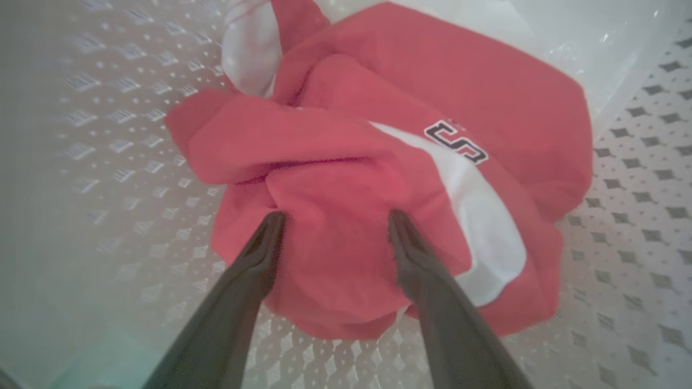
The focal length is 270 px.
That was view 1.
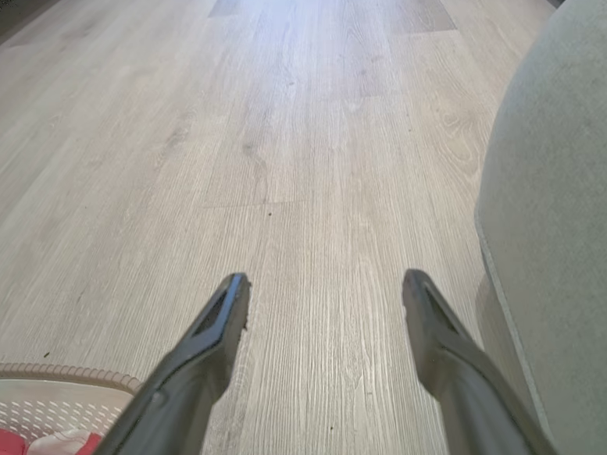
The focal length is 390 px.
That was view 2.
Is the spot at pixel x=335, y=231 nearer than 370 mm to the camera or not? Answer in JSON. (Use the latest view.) {"estimate": false}
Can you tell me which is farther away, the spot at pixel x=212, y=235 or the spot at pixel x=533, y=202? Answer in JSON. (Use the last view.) {"estimate": "spot at pixel x=212, y=235"}
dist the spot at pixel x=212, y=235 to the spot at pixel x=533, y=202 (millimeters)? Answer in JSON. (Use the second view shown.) {"estimate_mm": 468}
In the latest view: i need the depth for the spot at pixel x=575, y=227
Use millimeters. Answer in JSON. {"estimate_mm": 219}
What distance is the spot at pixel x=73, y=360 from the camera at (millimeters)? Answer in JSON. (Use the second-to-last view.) {"estimate_mm": 91}
